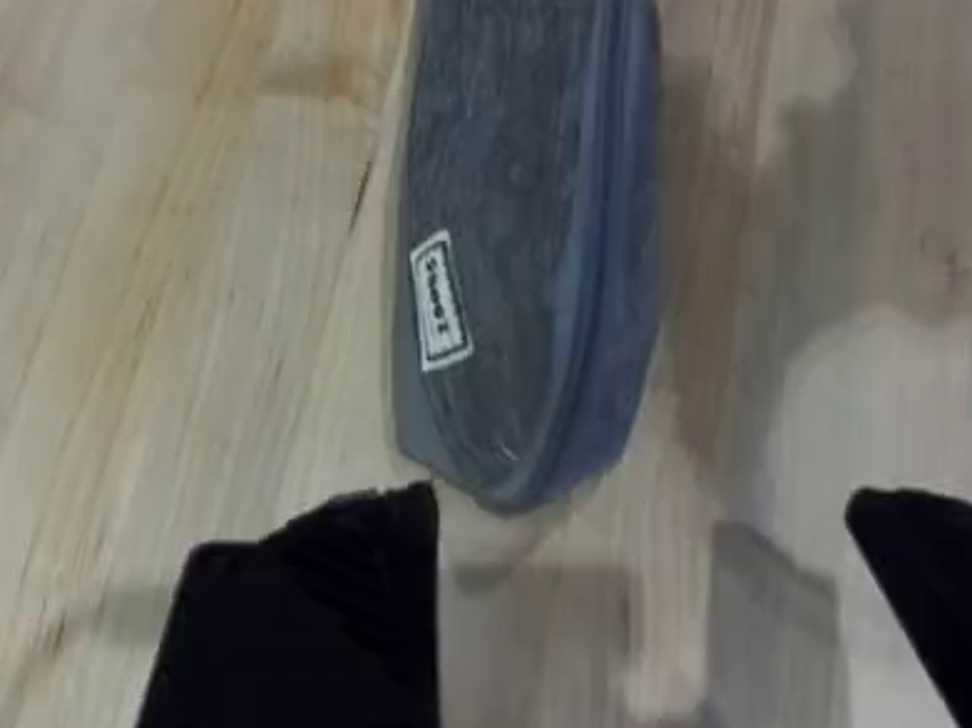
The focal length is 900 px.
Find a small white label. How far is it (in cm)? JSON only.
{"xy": [441, 304], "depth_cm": 25.7}
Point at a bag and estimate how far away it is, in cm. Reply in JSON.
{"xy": [528, 219], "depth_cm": 22.6}
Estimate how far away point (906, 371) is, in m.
0.310
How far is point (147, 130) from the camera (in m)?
0.323
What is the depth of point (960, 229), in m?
0.325
